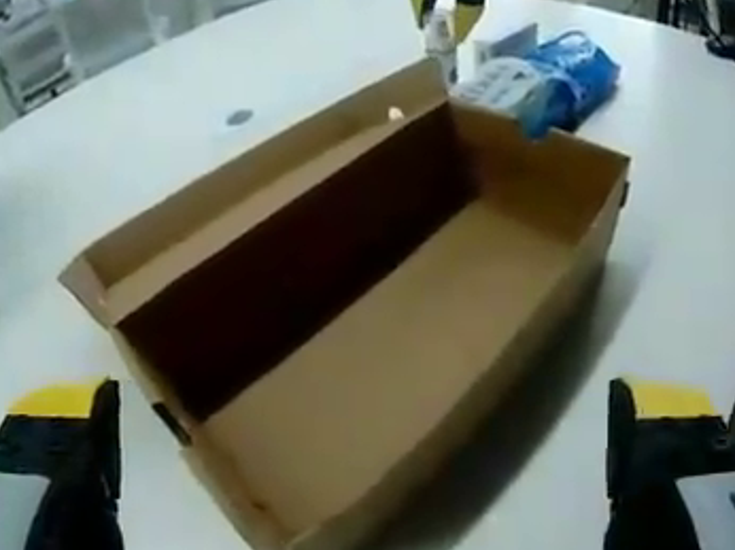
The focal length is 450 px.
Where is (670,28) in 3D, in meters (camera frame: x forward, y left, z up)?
(0.612, -0.585, 0.431)

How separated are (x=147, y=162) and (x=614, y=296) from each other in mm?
523

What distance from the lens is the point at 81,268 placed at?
28.7cm

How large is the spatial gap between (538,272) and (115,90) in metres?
0.820

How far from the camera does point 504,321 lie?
0.291 metres

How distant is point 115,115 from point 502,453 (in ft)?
2.377

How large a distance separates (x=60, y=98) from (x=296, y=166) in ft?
2.463

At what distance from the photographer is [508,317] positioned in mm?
294

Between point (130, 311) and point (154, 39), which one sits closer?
point (130, 311)

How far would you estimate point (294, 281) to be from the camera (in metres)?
0.293

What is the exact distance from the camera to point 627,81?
488 millimetres

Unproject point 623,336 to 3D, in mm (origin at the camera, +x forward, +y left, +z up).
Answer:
(268, -171, -48)

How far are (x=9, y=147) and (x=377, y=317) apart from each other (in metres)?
0.821

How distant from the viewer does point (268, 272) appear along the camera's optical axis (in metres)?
0.275

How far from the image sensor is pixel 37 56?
7.012ft

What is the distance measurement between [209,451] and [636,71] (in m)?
0.662

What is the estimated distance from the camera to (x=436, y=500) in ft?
0.736

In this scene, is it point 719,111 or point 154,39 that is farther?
point 154,39

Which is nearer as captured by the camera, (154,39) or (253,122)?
(253,122)

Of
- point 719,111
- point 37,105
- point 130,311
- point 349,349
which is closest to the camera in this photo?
point 130,311

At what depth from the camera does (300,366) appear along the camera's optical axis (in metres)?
0.290

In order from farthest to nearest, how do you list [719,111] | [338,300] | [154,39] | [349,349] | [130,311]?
[154,39]
[719,111]
[338,300]
[349,349]
[130,311]

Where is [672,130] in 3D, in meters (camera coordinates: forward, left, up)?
(0.405, -0.348, 0.145)
